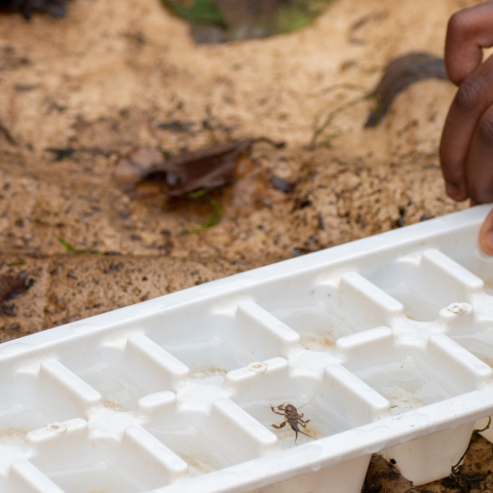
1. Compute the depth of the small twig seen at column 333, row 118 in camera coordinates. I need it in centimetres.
Looks like 46.6 cm.
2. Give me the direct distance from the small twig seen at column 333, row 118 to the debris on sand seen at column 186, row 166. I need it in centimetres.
Somewhere around 9.3 cm.
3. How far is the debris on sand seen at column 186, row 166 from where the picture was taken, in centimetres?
Its depth is about 40.2 cm.
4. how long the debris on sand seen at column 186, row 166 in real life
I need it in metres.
Approximately 0.065 m.
